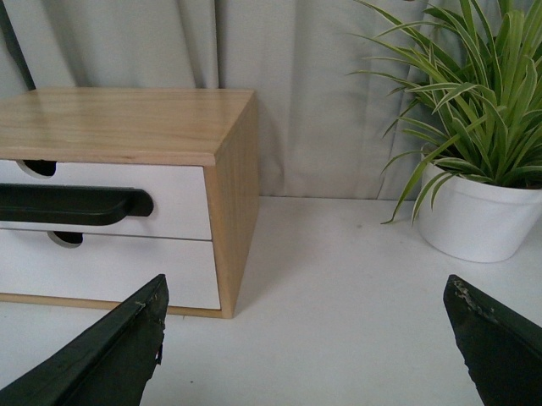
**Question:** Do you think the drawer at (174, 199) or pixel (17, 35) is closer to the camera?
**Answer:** The drawer at (174, 199).

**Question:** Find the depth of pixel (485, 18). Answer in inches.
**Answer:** 16.8 inches.

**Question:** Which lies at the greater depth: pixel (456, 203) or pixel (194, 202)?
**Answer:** Pixel (456, 203).

